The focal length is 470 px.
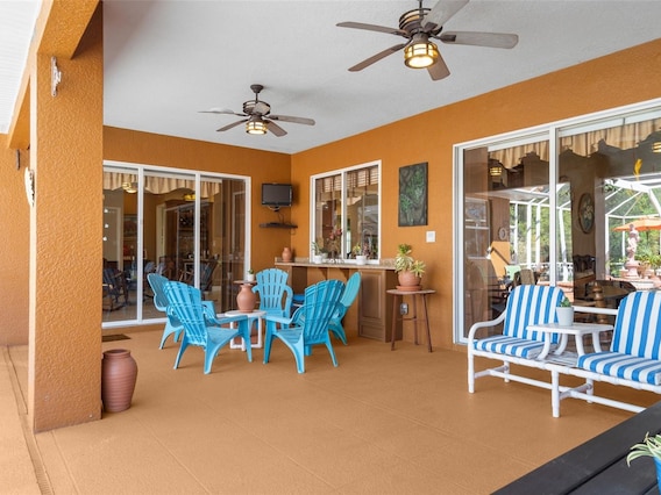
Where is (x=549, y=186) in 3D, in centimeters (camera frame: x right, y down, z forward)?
(225, -63, 478)

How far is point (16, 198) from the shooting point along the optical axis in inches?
246

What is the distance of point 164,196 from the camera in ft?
24.1

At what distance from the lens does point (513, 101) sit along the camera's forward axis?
16.4 ft

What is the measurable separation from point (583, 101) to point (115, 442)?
187 inches

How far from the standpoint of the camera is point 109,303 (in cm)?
697

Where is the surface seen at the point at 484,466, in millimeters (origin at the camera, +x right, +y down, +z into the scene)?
(842, 1197, 2554)

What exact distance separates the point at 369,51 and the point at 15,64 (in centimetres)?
316

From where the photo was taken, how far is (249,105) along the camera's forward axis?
4.98 meters

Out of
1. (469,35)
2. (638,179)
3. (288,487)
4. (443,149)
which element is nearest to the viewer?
(288,487)

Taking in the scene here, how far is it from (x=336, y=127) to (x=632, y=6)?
3.91m

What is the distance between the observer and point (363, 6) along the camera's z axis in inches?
135

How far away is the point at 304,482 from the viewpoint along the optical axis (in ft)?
7.85

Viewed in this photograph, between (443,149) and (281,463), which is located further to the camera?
(443,149)

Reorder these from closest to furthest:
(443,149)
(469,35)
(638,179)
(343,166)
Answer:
(469,35) < (638,179) < (443,149) < (343,166)

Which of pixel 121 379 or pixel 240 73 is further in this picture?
pixel 240 73

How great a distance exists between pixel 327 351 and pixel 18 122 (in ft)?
13.8

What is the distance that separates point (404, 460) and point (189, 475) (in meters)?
1.16

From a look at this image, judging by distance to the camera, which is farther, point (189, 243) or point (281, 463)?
point (189, 243)

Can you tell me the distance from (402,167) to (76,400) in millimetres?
4555

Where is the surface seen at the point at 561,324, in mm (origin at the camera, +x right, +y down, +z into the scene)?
(1774, 594, 3575)

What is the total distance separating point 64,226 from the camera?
3.22 m

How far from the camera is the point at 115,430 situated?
3117 mm
